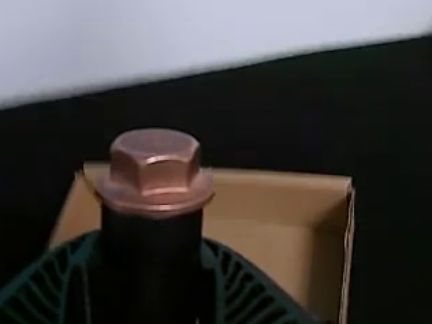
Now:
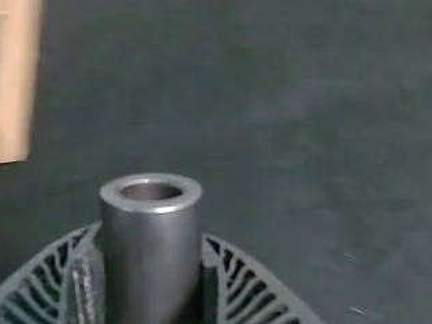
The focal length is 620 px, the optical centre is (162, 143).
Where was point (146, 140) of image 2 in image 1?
out of view
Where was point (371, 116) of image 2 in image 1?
out of view
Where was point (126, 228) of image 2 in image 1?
moved
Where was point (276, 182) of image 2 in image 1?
out of view
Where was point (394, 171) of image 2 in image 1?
out of view
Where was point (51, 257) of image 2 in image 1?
on the gripper
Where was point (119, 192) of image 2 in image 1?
moved
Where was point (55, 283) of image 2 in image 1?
on the gripper
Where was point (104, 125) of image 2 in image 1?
out of view
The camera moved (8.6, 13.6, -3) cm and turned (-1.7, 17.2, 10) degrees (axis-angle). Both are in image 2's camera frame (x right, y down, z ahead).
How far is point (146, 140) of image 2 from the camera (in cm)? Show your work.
Match in image 1: out of view, so can't triangulate
Depth ~ 31.0 cm
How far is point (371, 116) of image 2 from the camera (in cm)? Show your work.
Match in image 1: out of view, so can't triangulate
Depth ~ 29.9 cm
